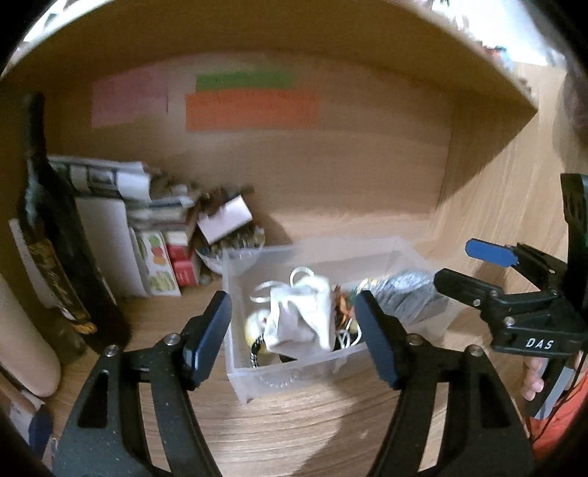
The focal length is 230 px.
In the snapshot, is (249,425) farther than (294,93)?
No

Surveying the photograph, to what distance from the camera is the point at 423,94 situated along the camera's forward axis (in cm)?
32.3

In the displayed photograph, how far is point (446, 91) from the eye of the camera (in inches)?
12.60

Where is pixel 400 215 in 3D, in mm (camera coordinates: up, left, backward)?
(48, -236, -456)

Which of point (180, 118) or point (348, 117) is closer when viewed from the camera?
point (180, 118)

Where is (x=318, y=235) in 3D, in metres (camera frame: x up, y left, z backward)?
(0.003, -0.049, -0.432)

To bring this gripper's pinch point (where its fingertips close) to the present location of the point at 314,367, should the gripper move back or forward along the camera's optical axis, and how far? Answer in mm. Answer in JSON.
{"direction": "forward", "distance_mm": 27}

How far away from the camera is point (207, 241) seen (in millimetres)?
300

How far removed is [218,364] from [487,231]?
0.503 metres

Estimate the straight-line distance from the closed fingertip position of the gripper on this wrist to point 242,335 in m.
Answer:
0.119

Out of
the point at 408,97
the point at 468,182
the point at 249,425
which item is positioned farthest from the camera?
the point at 468,182

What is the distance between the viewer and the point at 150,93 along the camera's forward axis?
9.36 inches

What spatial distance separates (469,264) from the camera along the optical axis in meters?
0.372

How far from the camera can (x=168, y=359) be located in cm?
6.1

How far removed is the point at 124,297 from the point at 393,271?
0.422 m

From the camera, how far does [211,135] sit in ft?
0.985

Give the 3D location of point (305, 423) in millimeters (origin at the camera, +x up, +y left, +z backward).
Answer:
(-173, -12, -157)

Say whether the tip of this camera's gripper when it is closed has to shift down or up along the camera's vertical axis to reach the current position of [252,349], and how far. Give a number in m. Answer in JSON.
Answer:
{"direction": "down", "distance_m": 0.077}

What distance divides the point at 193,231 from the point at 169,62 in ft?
0.864

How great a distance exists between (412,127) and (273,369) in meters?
0.451

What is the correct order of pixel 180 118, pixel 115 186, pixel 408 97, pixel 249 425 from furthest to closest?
pixel 408 97 > pixel 180 118 > pixel 115 186 > pixel 249 425

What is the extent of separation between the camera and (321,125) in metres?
0.330

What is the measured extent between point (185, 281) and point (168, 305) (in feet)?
0.142

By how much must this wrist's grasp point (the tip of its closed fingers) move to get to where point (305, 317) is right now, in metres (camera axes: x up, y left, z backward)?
(-0.027, -0.010, -0.036)

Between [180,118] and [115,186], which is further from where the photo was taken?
[180,118]

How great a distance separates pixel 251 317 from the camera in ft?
0.727

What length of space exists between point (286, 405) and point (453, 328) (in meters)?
0.252
